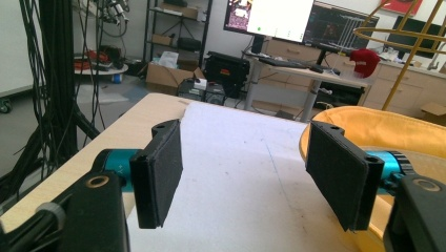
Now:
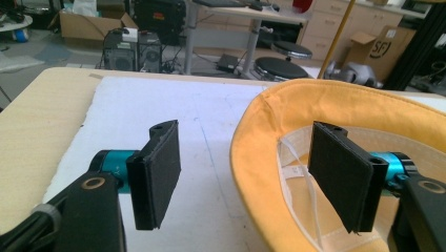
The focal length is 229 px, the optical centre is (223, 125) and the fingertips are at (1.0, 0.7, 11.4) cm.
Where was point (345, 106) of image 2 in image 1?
[401, 134]
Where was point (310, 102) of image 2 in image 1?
[368, 126]
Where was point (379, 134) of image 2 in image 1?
[436, 160]
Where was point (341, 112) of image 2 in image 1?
[397, 138]
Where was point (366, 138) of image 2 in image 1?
[423, 162]
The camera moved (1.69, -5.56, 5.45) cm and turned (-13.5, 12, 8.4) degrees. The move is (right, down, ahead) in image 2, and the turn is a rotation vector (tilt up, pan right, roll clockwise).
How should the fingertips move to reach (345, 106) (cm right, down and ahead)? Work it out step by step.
Match in image 1: (401, 134)
Lens distortion: small
Corrected for the turn = (401, 134) rotated by (13.5, -12, -8.4) degrees = (334, 61)
Parallax in y = 61 − 106 = -45 px
Pixels from centre = 61 − 125 = -64 px
Depth = (focal length × move down − pixels from centre × move ahead) ÷ parallax = (229 × (-5.56) − (-64) × 5.45) ÷ (-45) = (-1273.24 − (-348.8)) ÷ (-45) = -924.44 ÷ (-45) = 20.5 cm
Right of the camera = (x − centre x) × depth ÷ focal length = (345 − 223) × 20.5 ÷ 229 = 10.9 cm
Down from the camera = (y − centre y) × depth ÷ focal length = (106 − 125) × 20.5 ÷ 229 = -1.7 cm
From the fingertips = (right, down, depth) − fingertips = (10.9, -1.7, 20.5) − (1.0, 0.7, 11.4) = (9.9, -2.4, 9.1) cm
Between the fingers? no
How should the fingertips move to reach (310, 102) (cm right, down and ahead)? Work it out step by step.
Match in image 1: (368, 126)
Lens distortion: small
Corrected for the turn = (368, 126) rotated by (13.5, -12, -8.4) degrees = (307, 57)
Parallax in y = 57 − 102 = -45 px
Pixels from centre = 57 − 125 = -68 px
Depth = (focal length × move down − pixels from centre × move ahead) ÷ parallax = (229 × (-5.56) − (-68) × 5.45) ÷ (-45) = (-1273.24 − (-370.6)) ÷ (-45) = -902.64 ÷ (-45) = 20.1 cm
Right of the camera = (x − centre x) × depth ÷ focal length = (310 − 223) × 20.1 ÷ 229 = 7.6 cm
Down from the camera = (y − centre y) × depth ÷ focal length = (102 − 125) × 20.1 ÷ 229 = -2.0 cm
From the fingertips = (right, down, depth) − fingertips = (7.6, -2.0, 20.1) − (1.0, 0.7, 11.4) = (6.6, -2.7, 8.7) cm
Between the fingers? no
